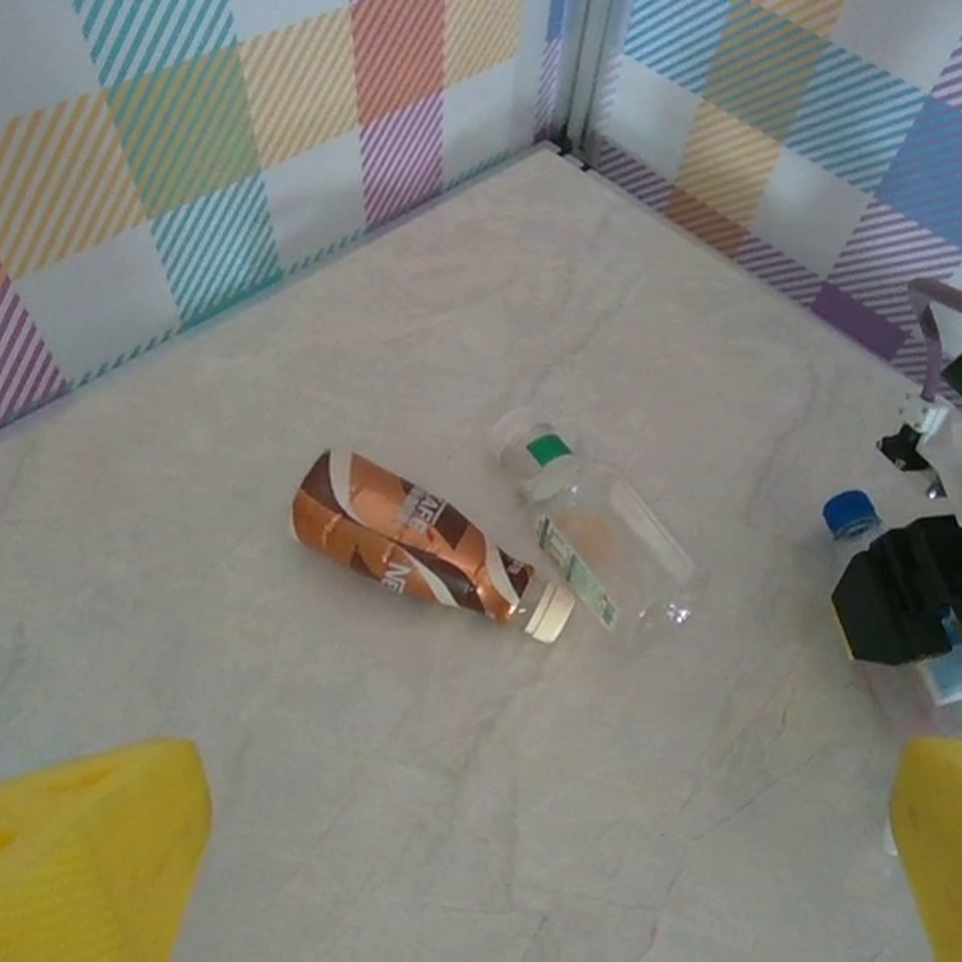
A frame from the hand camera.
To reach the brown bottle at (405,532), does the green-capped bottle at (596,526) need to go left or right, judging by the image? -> left
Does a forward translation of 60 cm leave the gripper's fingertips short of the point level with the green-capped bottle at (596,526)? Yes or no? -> No
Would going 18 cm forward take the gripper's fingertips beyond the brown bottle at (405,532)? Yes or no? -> No
